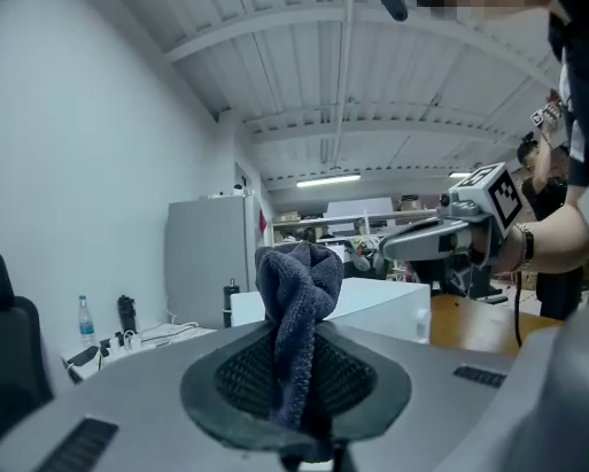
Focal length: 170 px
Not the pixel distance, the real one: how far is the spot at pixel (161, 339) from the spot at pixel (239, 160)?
approx. 70.7in
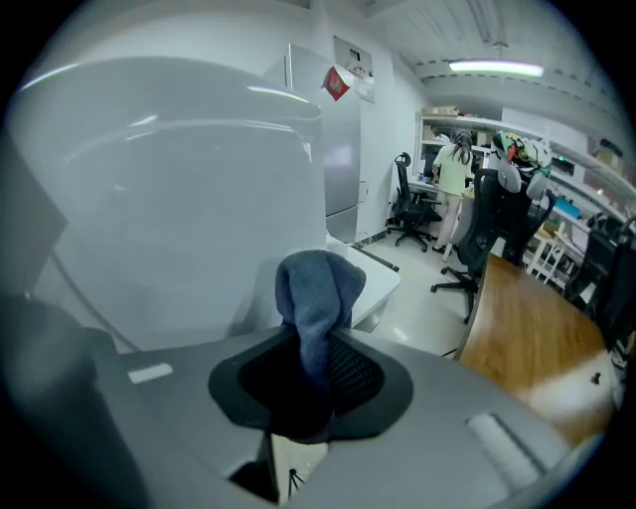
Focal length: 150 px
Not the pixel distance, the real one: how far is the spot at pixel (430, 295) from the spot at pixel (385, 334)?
approx. 23.8in
